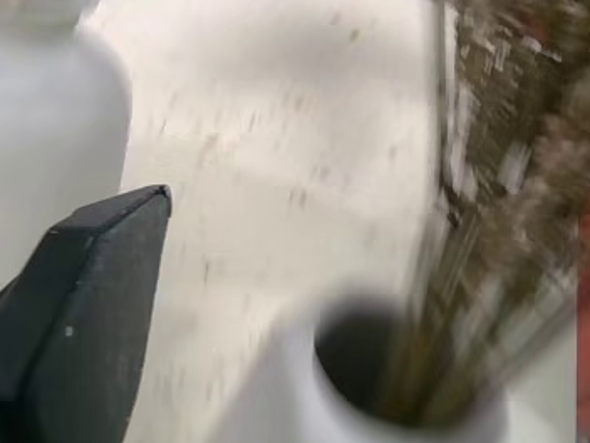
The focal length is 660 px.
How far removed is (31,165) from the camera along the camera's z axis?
0.21m

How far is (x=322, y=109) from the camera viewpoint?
0.46 meters

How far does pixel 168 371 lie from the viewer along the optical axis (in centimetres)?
27.7

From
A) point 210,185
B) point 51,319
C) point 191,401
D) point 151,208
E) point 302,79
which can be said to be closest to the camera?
point 51,319

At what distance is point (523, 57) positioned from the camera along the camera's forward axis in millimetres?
82

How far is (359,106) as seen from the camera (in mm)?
478

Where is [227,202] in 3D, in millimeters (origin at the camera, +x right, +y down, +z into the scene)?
(-37, -11, 362)

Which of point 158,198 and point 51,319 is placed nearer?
point 51,319

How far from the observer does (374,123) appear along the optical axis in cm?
46.5

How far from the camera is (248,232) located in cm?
35.0

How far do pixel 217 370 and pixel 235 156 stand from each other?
0.15 metres

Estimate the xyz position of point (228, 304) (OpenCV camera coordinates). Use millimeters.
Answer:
(-30, 38, 311)

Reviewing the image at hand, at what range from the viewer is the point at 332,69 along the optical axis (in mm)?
512

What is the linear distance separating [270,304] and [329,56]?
273 millimetres

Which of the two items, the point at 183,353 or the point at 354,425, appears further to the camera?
the point at 183,353

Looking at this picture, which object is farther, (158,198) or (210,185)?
(210,185)

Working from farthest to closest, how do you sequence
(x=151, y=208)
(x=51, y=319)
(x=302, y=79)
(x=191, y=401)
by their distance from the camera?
(x=302, y=79) > (x=191, y=401) > (x=151, y=208) > (x=51, y=319)

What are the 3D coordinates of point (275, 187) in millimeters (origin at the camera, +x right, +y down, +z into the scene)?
(-11, -20, 383)

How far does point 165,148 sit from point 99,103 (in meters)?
0.16

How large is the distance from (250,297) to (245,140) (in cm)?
12.6

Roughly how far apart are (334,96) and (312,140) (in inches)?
2.66

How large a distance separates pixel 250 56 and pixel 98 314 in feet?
1.44

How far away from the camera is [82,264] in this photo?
2.83 inches
